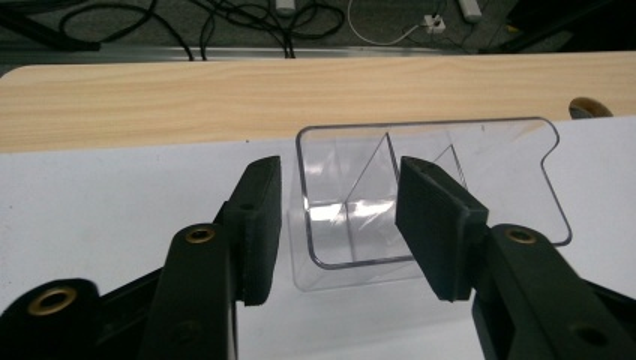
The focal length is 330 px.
Q: Estimate the camera's range to the bare wooden strip at 225,96.
A: 6.1 centimeters B: 13.2 centimeters C: 28.4 centimeters
A: C
Q: Given 80 centimeters, is the surface at 282,27 nearer the camera than that?
A: Yes B: No
A: B
Q: Let me know whether the surface at 207,47 is farther from the camera than 70 centimeters.
A: No B: Yes
A: B
Q: Which is closer: the surface at 104,248, the surface at 384,41?
A: the surface at 104,248 B: the surface at 384,41
A: A
Q: How far into the scene is the surface at 47,155, counting from the camera?
A: 48.7 centimeters B: 22.5 centimeters C: 71.8 centimeters D: 33.1 centimeters
A: B
